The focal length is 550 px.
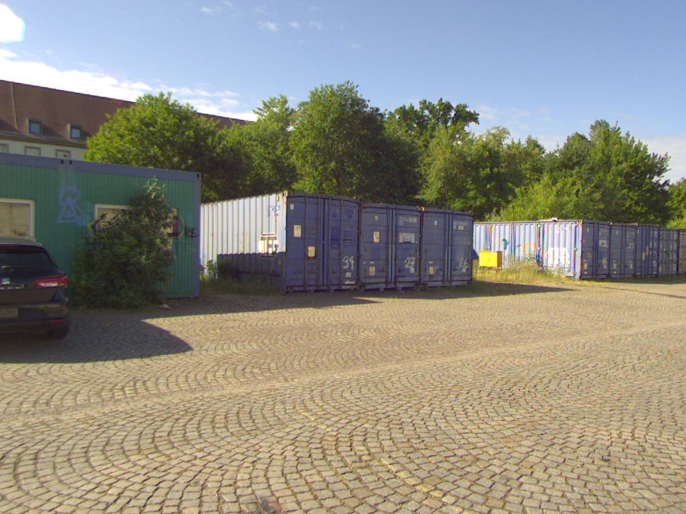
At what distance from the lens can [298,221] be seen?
1503 centimetres

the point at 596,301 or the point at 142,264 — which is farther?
the point at 596,301

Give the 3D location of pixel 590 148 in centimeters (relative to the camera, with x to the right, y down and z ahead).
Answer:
(2581, -1088, 5584)

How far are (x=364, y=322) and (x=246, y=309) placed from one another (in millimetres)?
2502

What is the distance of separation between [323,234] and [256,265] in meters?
2.18

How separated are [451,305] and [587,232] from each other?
47.3ft

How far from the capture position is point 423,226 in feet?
58.4

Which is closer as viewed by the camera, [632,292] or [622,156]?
[632,292]

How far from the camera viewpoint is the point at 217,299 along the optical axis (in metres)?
12.1

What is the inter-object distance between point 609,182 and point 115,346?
216 ft

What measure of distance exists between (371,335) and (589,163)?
182 feet

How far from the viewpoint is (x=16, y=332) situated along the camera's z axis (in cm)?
790

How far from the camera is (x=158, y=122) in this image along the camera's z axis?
99.7 feet

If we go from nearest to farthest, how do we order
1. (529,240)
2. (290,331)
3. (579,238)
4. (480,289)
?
(290,331) < (480,289) < (579,238) < (529,240)

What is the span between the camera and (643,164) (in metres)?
62.1

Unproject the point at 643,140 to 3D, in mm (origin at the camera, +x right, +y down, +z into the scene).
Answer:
(35948, -13333, 63857)

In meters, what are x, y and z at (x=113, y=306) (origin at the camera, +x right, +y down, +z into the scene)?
(-4.46, 0.92, 10.79)

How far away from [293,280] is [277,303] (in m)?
3.14

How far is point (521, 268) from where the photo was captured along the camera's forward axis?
23.7 meters

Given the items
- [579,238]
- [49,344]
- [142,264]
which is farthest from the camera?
[579,238]

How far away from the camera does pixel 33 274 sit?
721 cm

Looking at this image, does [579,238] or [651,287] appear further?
[579,238]

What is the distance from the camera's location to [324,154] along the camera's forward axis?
154 ft
